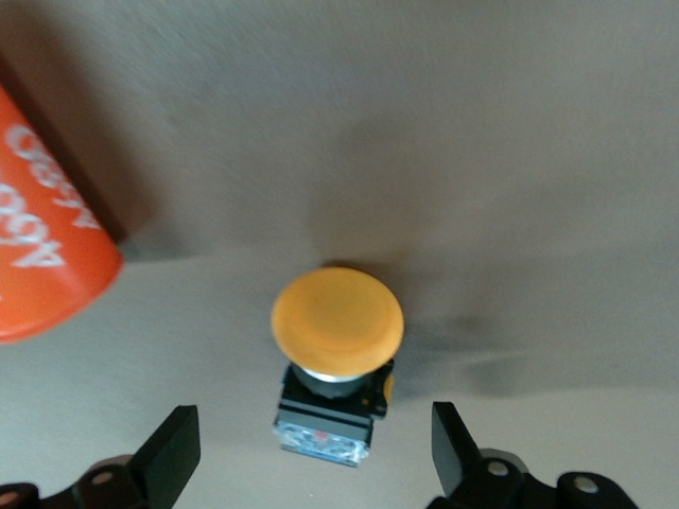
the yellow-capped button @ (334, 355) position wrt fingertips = 0.008 meters to the right, 0.041 meters up and 0.049 meters back.
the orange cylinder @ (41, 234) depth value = 0.113 meters.
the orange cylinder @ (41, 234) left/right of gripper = Left.
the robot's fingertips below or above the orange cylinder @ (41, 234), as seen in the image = Below.
